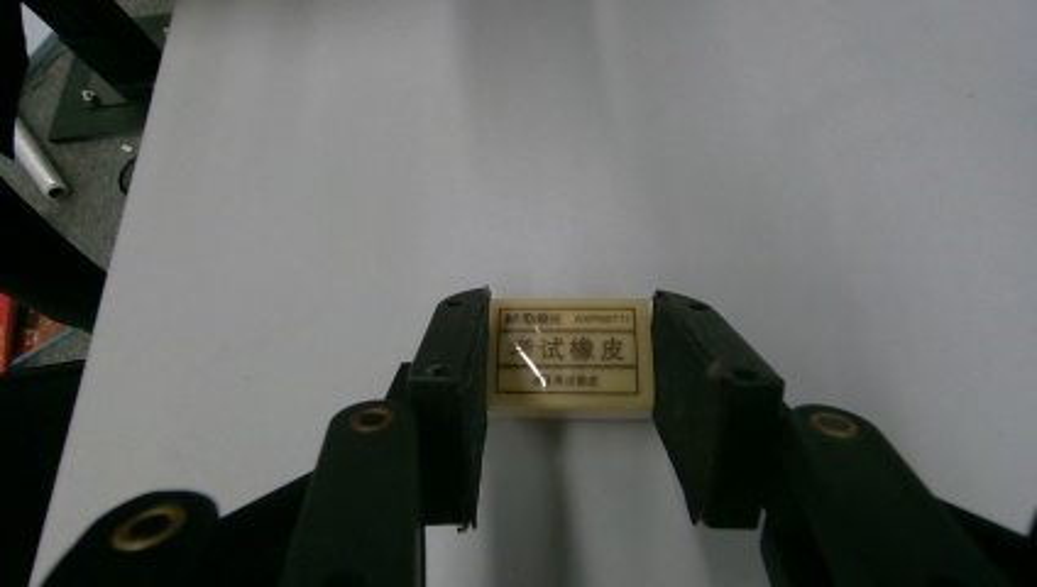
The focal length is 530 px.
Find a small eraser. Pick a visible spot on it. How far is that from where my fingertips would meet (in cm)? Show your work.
Where the fingertips would meet: at (559, 324), depth ≈ 11.2 cm
Small eraser: at (571, 346), depth ≈ 8.8 cm
Ahead = object depth − fingertip depth = 8.8 − 11.2 = -2.4 cm
Right of the fingertips ≈ 0.0 cm
Down from the fingertips ≈ 0.2 cm
Distance = √(ahead² + right² + down²) = √((-2.4)² + 0.0² + 0.2²) = 2.4 cm
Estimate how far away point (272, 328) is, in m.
0.13
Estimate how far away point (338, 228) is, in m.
0.14
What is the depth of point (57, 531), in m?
0.12
